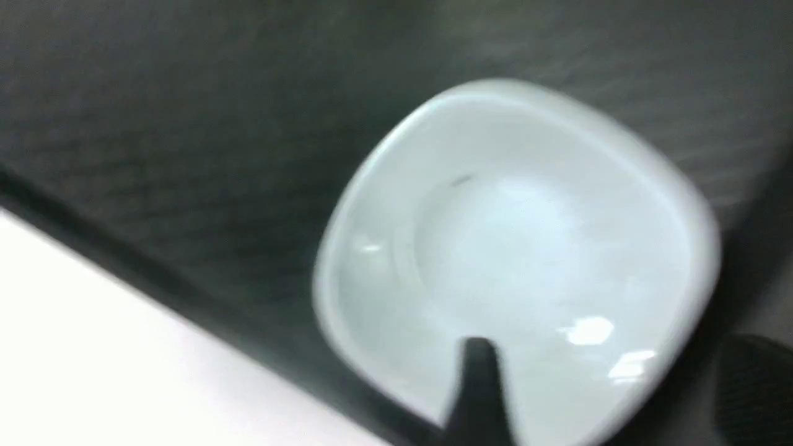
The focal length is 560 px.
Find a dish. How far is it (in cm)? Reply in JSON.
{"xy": [514, 248], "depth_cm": 21.7}
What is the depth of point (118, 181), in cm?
21.8
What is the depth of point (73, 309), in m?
0.227
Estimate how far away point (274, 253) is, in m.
0.224
